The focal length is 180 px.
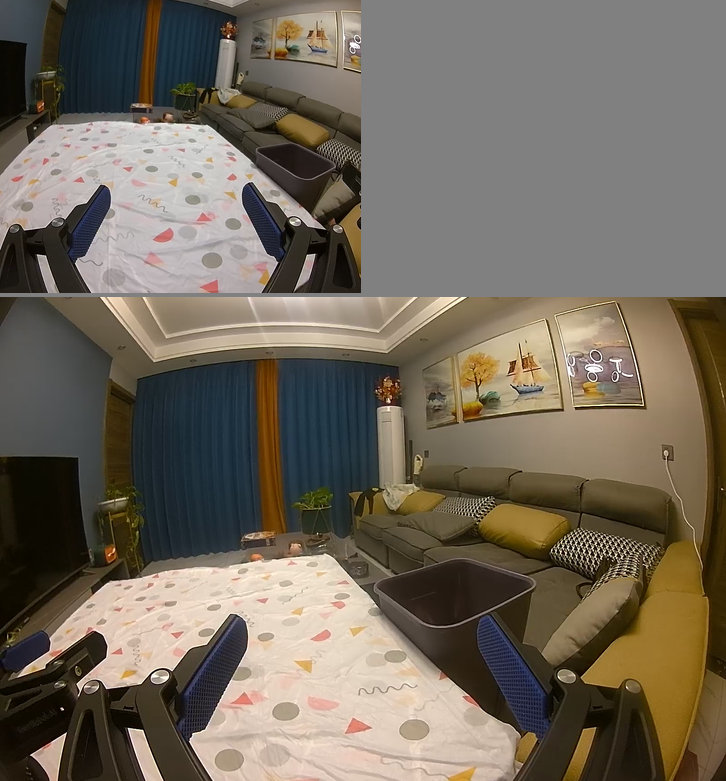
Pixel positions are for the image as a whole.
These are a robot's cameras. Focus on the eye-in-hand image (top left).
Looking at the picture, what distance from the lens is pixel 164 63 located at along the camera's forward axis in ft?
10.32

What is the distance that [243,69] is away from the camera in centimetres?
321.0

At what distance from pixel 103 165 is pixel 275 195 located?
0.46 metres

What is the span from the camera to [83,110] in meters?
3.03

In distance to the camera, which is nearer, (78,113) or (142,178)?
(142,178)

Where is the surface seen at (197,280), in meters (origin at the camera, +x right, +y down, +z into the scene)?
(0.025, 0.190, 0.193)

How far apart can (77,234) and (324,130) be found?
6.588ft

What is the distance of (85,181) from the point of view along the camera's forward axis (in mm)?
360

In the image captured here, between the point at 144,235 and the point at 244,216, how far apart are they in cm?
19.8

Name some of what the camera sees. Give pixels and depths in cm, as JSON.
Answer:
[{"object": "patterned white tablecloth", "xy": [150, 172], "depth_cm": 43.6}, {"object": "dark rectangular trash bin", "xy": [297, 171], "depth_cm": 56.4}]

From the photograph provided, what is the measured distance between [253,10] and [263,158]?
3580mm

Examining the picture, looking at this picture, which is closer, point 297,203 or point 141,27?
point 297,203

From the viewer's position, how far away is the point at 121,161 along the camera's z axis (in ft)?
1.53

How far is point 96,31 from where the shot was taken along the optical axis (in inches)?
97.69

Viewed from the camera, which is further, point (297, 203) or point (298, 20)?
point (298, 20)

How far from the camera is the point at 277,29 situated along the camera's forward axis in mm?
2087

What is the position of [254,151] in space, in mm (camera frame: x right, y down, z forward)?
(723, 49, 1610)

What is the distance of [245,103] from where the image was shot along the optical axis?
97.86 inches
